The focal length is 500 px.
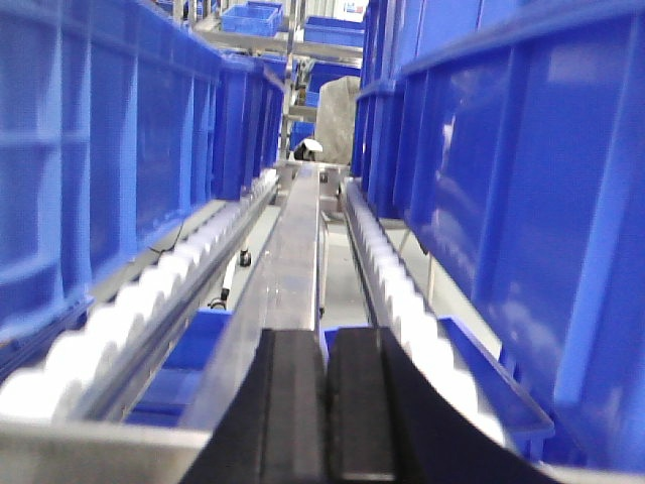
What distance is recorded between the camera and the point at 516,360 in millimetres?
248

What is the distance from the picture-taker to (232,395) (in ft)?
0.679

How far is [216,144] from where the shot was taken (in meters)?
0.602

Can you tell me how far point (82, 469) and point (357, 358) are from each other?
7.9 cm

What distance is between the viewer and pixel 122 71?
0.295 m

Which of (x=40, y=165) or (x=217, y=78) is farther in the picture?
(x=217, y=78)

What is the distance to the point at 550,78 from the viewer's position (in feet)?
0.722

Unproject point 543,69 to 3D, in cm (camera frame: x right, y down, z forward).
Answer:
(10.0, -7.1, 22.7)

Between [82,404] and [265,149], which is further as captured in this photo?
[265,149]

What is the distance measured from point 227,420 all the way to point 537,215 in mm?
190

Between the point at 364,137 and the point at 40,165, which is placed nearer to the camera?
the point at 40,165

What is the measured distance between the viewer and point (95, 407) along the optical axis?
21.6cm

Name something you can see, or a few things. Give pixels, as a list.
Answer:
- steel divider rail [297,253]

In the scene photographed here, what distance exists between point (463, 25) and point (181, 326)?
1.621 ft

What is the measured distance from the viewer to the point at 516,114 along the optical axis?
249 millimetres

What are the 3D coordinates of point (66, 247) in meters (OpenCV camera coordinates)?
(-0.128, 0.011, 0.252)

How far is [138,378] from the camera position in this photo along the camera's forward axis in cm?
26.3

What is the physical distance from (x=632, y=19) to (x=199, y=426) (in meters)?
0.198
